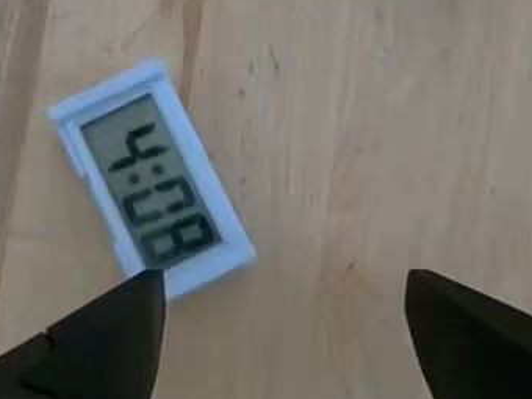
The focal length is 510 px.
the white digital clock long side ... 6.2 centimeters
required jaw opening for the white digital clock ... 3.2 centimeters
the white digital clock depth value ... 13.9 centimeters
